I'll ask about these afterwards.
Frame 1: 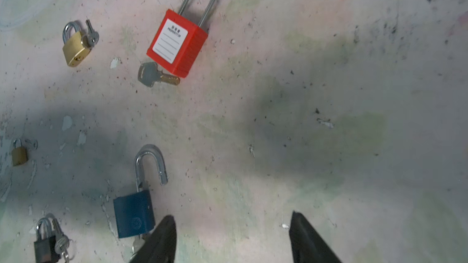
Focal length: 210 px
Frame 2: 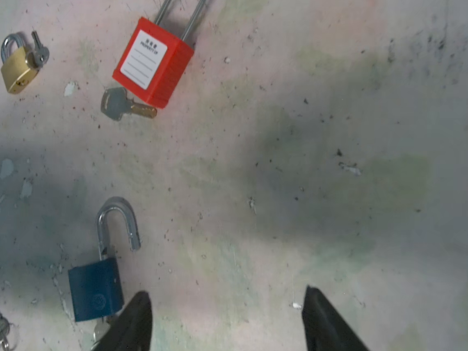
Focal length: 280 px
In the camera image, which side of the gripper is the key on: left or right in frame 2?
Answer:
Left.
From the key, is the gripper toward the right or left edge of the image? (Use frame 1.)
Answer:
Right.
